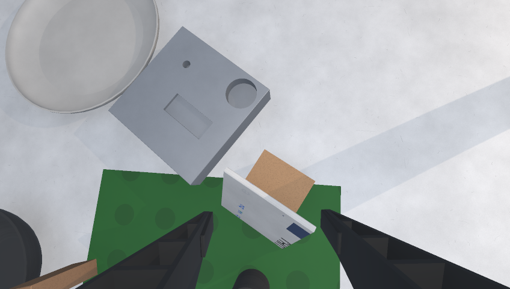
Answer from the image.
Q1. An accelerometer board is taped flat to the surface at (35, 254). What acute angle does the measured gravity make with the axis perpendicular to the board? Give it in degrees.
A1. 64

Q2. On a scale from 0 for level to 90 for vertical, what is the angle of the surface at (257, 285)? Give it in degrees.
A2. 90

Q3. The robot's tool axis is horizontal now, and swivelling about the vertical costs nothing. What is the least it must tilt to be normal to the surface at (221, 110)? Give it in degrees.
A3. 90

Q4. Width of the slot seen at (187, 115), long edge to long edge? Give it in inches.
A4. 1

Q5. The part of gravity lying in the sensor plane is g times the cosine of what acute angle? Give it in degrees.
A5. 79

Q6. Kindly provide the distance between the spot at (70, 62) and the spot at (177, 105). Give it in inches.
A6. 8

